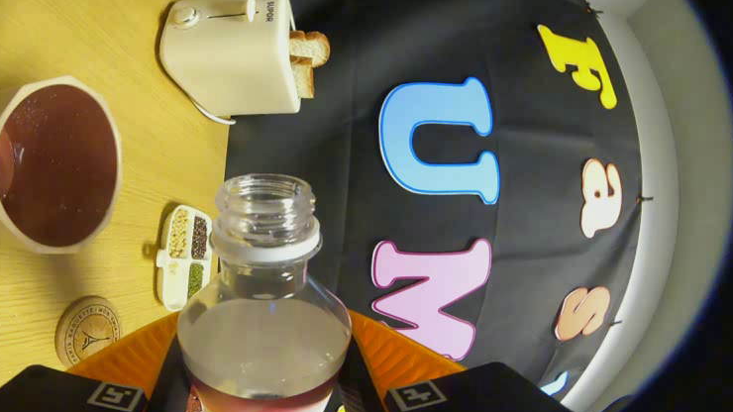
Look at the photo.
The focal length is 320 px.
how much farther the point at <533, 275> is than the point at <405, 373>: 67.3 centimeters
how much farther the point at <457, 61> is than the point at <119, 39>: 51.5 centimeters
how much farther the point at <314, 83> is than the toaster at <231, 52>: 38.1 centimeters
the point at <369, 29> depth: 68.8 centimeters
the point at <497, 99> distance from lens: 75.0 centimeters
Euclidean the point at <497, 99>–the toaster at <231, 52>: 68.7 centimeters
